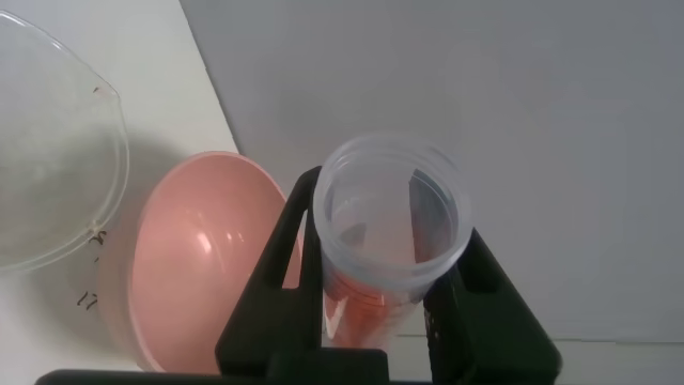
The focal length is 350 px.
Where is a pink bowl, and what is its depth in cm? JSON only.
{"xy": [184, 249], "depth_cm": 25.7}
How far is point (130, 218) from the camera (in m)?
0.179
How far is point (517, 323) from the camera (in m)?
0.071
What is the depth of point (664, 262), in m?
0.261
